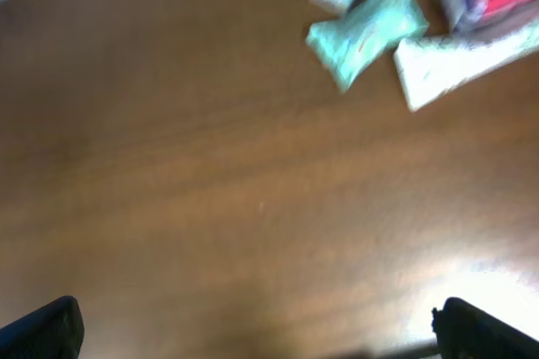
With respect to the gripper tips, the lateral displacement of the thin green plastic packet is 0.112 metres right.
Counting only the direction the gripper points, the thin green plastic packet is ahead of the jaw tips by 0.387 metres.
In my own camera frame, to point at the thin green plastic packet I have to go up.
